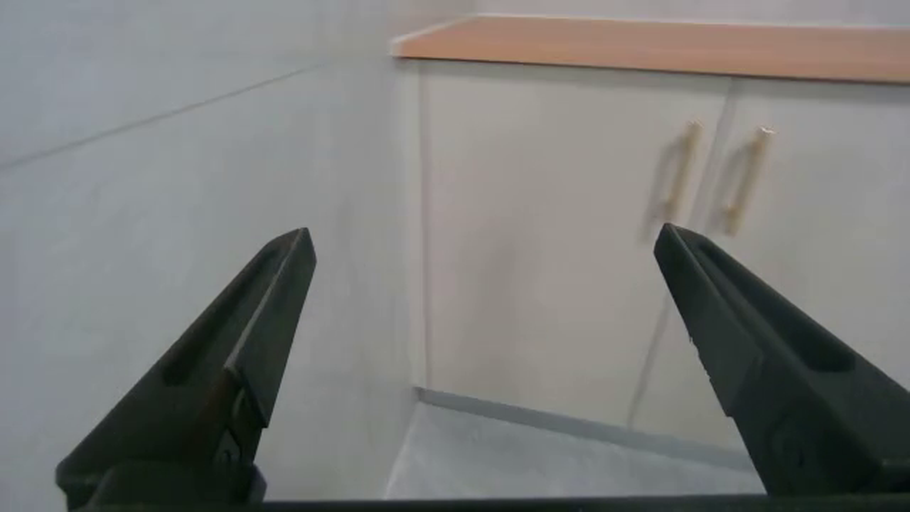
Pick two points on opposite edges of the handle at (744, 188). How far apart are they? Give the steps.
Physical span ≈ 14.7 cm
Edges: (728, 233), (766, 128)
Span in pixels = √((766 - 728)² + (233 - 128)²) = 112 px
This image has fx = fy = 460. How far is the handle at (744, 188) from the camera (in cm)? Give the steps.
Depth = focal length · physical span / span in pixels = 460 · 14.7 / 112 = 60.4 cm
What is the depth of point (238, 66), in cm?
38.5
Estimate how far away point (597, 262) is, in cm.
72.7
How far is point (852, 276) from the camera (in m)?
0.651
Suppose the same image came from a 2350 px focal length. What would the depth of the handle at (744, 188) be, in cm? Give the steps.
Depth = focal length · physical span / span in pixels = 2350 · 14.7 / 112 = 308.4 cm
